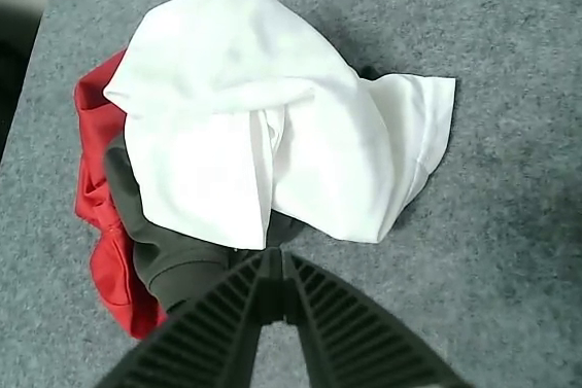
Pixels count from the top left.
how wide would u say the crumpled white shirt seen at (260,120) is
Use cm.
18.0
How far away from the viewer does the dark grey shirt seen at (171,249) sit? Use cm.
26.1
